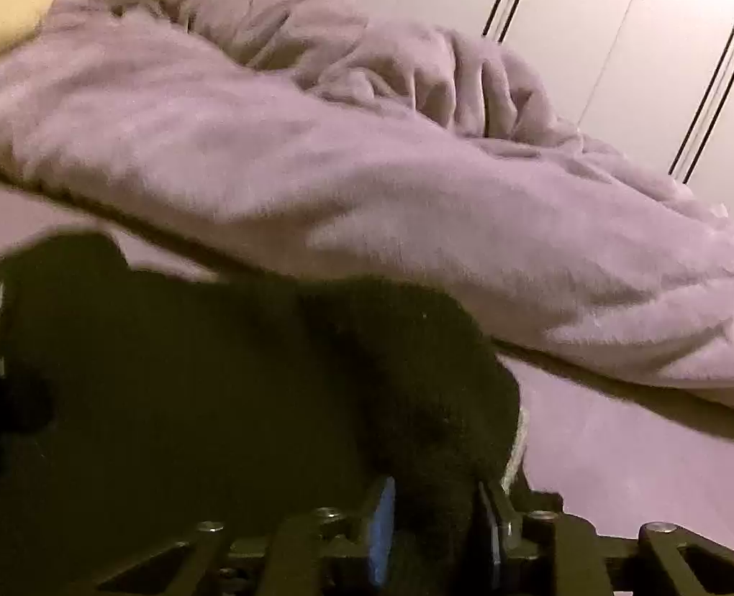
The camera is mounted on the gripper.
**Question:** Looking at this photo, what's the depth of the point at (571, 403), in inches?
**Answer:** 12.6 in.

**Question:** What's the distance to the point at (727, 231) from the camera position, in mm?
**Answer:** 652 mm.

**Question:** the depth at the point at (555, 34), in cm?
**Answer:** 165.1 cm.

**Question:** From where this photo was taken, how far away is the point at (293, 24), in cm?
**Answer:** 66.2 cm.

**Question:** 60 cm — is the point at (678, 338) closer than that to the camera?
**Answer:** Yes.

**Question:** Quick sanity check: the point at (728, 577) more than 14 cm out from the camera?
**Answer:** No.

